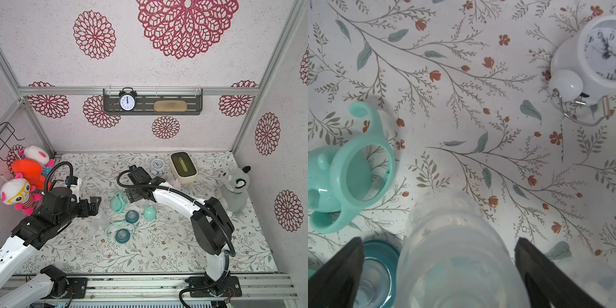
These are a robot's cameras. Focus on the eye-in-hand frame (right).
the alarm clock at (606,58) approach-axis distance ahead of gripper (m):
0.160
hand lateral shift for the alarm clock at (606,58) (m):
right by 0.190
